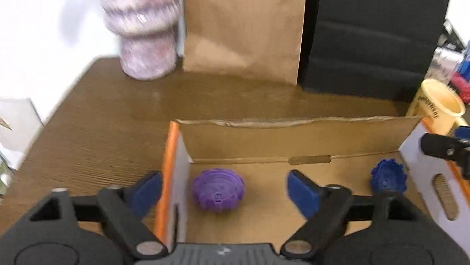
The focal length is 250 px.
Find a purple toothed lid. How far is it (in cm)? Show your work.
Position in the image: (218, 189)
Edge pixels: (192, 190), (243, 190)
Size in the image = 243 - 192 = 51 px
True size: about 5.2 cm
Distance = focal length * true size / size in the image = 250 * 5.2 / 51 = 25.5 cm
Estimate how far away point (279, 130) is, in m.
0.269
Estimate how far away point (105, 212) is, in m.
0.076
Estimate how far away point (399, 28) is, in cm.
32.5
